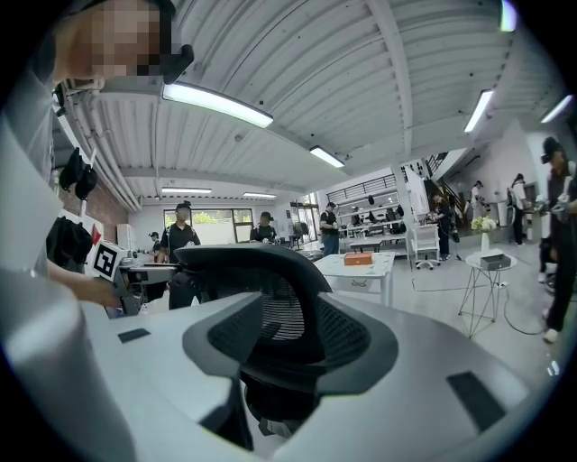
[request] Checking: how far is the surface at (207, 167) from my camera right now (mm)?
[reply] about 2629 millimeters
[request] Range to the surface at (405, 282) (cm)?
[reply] about 182.1 centimeters
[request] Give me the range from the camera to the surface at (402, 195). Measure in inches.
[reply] about 116.9 inches
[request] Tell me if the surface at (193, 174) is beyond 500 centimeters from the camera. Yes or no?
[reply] no
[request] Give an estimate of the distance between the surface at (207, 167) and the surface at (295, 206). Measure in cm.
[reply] about 350.3 centimeters
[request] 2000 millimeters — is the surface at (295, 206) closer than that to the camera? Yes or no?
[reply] no
